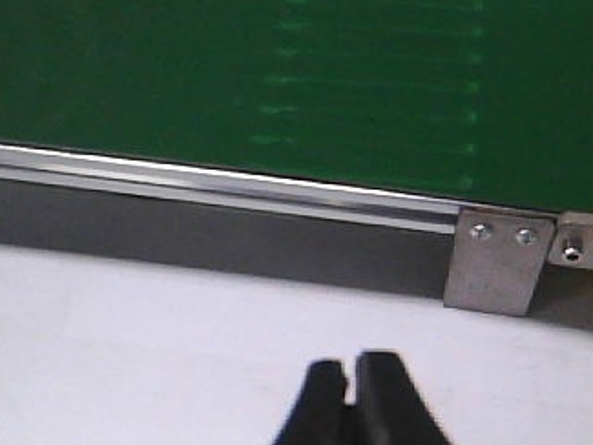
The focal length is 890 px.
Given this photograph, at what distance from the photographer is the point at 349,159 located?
309 millimetres

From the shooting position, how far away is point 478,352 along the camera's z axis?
0.341 metres

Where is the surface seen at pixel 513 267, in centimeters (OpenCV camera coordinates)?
(7.8, 1.6, 31.7)

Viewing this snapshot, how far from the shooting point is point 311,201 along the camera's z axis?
1.008ft

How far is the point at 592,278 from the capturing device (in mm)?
356

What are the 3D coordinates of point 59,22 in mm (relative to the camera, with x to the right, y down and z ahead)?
(-91, -77, 352)

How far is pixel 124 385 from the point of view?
1.127 feet

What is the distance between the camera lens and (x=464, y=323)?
34.8 centimetres

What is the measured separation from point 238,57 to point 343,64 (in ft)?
0.132

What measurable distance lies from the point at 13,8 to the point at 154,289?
12.3 cm

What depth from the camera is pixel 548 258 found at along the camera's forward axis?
1.000ft

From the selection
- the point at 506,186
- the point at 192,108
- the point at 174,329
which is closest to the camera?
the point at 506,186

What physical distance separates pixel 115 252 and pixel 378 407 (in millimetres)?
285

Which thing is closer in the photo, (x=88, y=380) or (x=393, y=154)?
(x=393, y=154)

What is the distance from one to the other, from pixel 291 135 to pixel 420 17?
3.02 inches

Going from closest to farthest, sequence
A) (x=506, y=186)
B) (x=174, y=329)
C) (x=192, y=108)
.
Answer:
(x=506, y=186)
(x=192, y=108)
(x=174, y=329)

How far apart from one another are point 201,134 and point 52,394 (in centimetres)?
11.3

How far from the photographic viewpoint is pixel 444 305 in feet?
1.148

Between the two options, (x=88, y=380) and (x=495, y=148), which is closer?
(x=495, y=148)

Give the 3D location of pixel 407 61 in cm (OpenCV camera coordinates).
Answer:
(4.2, -6.1, 33.3)

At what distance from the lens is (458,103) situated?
32.1 centimetres

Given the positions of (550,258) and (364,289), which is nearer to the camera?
(550,258)

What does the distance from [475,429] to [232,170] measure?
5.07 inches
